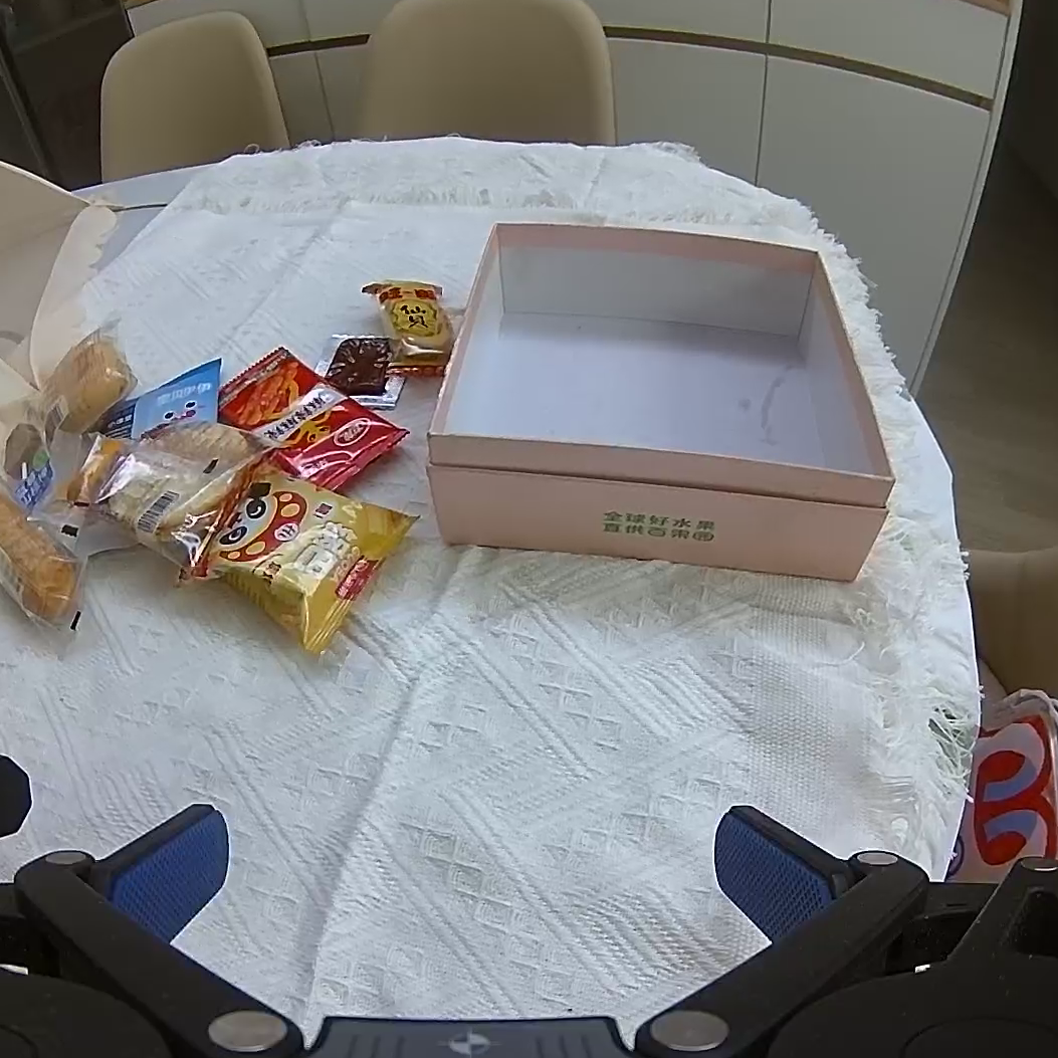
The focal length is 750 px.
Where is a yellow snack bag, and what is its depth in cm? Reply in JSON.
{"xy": [298, 547], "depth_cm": 33.9}
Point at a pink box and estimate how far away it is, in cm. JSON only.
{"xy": [645, 392], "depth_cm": 40.9}
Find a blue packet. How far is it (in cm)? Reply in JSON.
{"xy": [182, 401], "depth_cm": 43.0}
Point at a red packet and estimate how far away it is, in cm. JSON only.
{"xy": [327, 437], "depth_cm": 40.1}
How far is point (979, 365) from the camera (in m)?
1.54
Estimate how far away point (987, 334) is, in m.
1.61
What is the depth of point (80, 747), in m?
0.33
